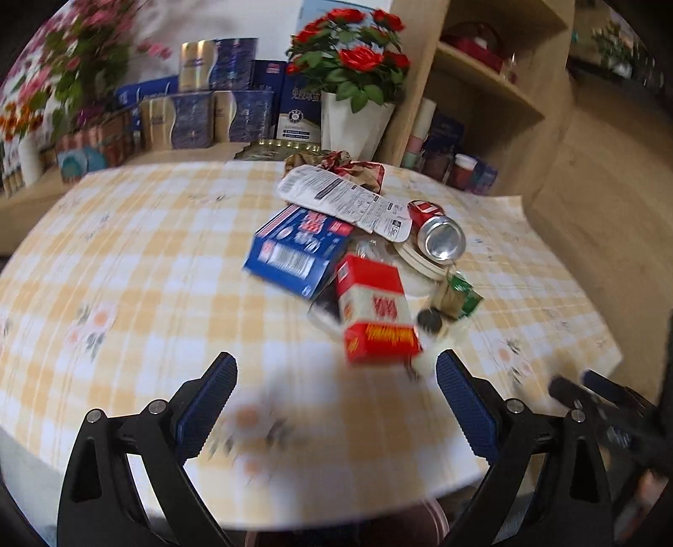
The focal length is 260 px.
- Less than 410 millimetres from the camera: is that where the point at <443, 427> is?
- yes
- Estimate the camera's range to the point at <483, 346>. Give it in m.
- About 0.246 metres from the camera.
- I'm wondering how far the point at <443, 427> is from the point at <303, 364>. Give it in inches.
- 5.1 inches or so.
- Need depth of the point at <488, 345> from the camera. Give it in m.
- It's roughly 0.250 metres from the lens.
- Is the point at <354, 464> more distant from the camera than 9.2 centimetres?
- yes
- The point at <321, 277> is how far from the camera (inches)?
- Its depth is about 9.0 inches.
